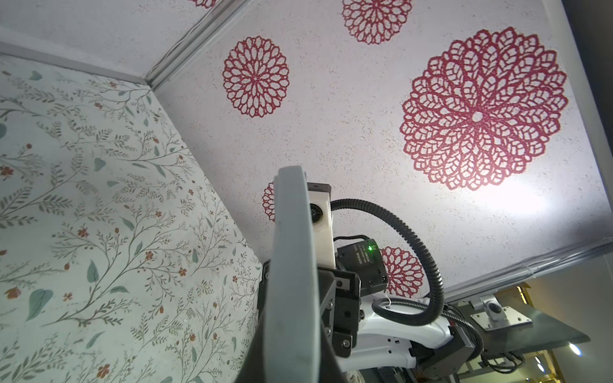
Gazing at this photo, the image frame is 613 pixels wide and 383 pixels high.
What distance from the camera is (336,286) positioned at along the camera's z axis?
215 millimetres

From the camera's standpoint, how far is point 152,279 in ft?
1.28

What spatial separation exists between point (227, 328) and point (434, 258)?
649 mm

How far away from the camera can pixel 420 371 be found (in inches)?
15.24

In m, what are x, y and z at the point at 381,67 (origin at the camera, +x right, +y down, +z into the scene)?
(0.254, -0.311, 0.582)

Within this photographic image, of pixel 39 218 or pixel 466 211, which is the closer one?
pixel 39 218

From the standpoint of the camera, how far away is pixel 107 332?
30.5 centimetres

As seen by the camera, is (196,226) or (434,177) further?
(434,177)

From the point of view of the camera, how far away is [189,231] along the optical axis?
518mm

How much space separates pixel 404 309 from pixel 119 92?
0.75m

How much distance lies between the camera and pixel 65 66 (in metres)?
0.44

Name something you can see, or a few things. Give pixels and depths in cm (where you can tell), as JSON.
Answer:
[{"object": "green light", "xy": [370, 247], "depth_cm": 28.5}, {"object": "grey-blue case", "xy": [291, 265]}, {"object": "red-flowered wall", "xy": [364, 132], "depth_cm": 63.3}, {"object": "floral table", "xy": [100, 215], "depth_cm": 36.4}]

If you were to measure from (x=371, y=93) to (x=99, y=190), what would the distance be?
66.2 centimetres

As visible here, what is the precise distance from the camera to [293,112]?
2.149ft

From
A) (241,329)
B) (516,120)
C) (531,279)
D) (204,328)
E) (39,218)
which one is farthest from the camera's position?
(531,279)

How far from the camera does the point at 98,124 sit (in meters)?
0.44

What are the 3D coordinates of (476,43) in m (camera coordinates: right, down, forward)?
(0.470, -0.341, 0.533)

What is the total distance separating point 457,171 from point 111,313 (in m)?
0.83
